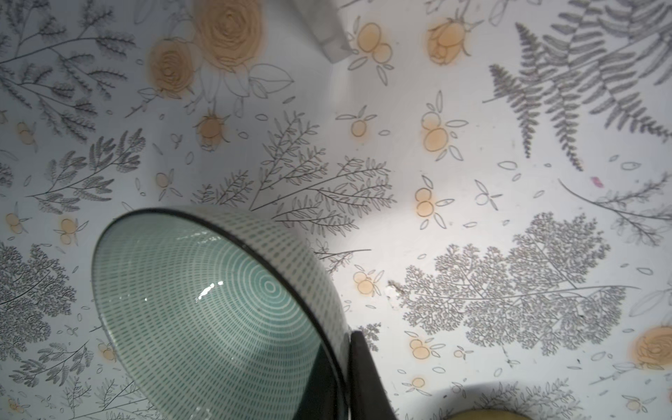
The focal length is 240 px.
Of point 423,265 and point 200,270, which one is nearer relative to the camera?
point 200,270

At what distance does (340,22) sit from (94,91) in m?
0.158

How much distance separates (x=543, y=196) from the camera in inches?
5.22

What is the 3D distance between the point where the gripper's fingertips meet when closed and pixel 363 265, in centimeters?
6.4

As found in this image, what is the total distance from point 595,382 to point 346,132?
22.3 centimetres

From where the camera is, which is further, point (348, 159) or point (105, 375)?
point (105, 375)

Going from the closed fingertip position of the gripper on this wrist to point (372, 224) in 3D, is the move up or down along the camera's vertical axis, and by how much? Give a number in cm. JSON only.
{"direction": "up", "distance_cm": 4.1}

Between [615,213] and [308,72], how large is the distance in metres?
0.185

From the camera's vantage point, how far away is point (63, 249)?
0.181 metres

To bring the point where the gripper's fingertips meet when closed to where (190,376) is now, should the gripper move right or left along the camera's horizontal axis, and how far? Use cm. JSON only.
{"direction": "left", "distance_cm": 7.7}

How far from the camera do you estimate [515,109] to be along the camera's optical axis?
0.407 feet

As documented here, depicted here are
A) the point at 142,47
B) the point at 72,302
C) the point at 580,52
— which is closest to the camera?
the point at 580,52

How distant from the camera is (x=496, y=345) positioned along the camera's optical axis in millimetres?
158

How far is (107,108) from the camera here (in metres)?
0.149

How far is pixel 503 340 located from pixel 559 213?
0.275 ft

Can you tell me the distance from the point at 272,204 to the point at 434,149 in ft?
0.338

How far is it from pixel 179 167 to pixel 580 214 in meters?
0.242

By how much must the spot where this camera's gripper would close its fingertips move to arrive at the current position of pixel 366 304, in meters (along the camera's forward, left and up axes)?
(0.066, -0.018, -0.011)

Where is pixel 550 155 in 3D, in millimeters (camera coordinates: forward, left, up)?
(127, -114, 27)

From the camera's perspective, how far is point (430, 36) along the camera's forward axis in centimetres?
12.1

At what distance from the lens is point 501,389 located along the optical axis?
0.165 meters

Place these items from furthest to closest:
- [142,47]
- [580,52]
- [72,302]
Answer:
[72,302], [142,47], [580,52]

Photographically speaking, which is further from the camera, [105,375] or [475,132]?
[105,375]

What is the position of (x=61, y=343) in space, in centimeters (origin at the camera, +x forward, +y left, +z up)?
(20.5, 24.3, -11.0)

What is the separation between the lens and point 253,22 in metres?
0.128

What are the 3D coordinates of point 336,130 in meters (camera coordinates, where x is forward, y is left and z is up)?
(0.137, 0.002, 0.042)

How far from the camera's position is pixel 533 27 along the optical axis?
11.5 cm
